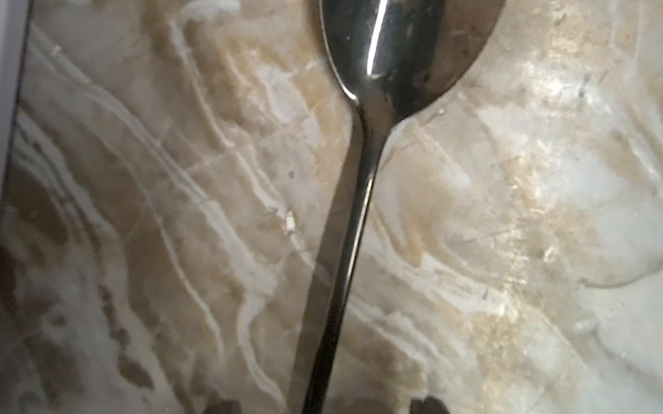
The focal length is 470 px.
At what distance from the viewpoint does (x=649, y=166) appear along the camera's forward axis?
0.106 m

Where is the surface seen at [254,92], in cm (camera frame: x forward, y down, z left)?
(10.5, -2.4, 1.7)

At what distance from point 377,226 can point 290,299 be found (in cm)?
2.5

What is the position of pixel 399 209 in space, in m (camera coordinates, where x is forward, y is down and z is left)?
(0.108, 0.000, -0.015)

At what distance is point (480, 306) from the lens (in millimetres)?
110

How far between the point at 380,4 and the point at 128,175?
6.6cm

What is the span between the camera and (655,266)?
10.9cm

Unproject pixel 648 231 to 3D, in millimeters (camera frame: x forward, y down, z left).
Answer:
(108, 5, -72)

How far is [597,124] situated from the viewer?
10.5 cm

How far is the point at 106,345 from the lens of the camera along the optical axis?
11.2 centimetres

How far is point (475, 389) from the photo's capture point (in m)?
0.113

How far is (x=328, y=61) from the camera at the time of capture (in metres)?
0.103

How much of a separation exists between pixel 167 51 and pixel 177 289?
0.165ft

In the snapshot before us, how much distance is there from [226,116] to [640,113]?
93mm

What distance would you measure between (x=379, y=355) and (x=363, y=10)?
0.233 feet

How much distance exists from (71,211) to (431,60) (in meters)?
0.086

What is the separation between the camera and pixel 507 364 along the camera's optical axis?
0.367 ft

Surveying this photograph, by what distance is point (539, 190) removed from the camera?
10.7 centimetres
